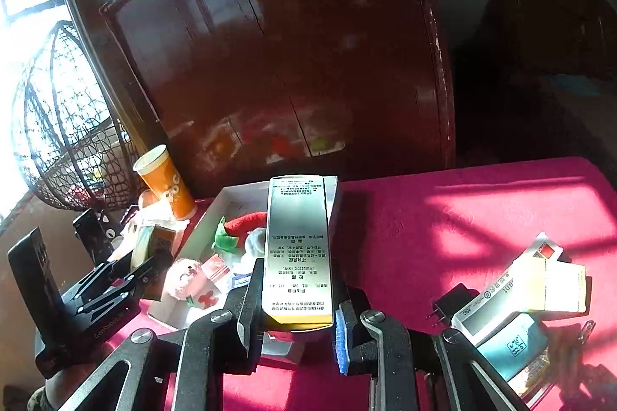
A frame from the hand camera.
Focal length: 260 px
**Report the depth value at the long narrow carton at <299, 249>.**
About 9.9 cm.

